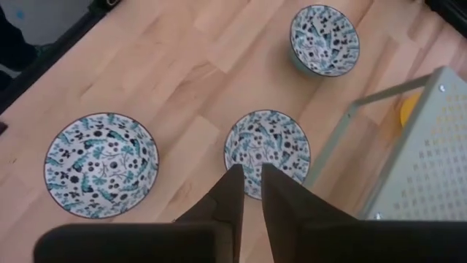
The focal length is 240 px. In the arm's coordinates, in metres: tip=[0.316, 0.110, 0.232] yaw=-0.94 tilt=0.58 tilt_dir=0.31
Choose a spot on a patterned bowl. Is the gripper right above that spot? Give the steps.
Patterned bowl: pixel (101, 167)
Spot straight below the gripper: (204, 176)
Error right in the picture ≈ -0.136 m
Error up in the picture ≈ 0.010 m
Picture right, in the arm's axes = (cos(yaw), sin(yaw)) = (cos(-0.94), sin(-0.94)) = (0.590, -0.808)
Picture up, in the arm's axes = (-sin(yaw), cos(yaw)) = (0.808, 0.590)
Move = error right * picture right + error up * picture up = -0.136 * (0.590, -0.808) + 0.010 * (0.808, 0.590) = (-0.072, 0.116) m
Goal = tip + move = (0.316, 0.110) + (-0.072, 0.116) = (0.244, 0.226) m
Length of the move = sqrt((-0.072)^2 + 0.116^2) = 0.137 m
Lined up (within 0.02 m)? 0.137 >= 0.02, so no
